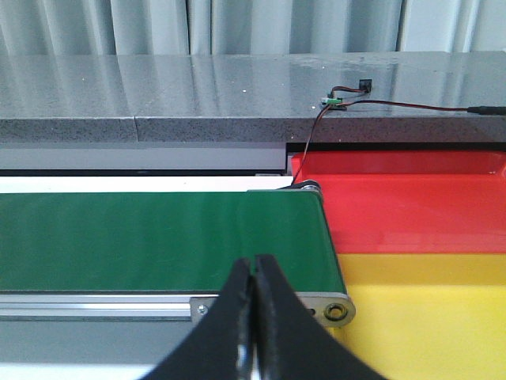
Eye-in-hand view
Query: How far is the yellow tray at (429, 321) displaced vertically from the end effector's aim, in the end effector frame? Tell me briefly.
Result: 15.6 centimetres down in the wrist view.
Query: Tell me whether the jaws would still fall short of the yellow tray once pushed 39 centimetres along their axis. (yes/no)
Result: no
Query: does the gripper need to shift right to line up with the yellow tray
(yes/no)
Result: yes
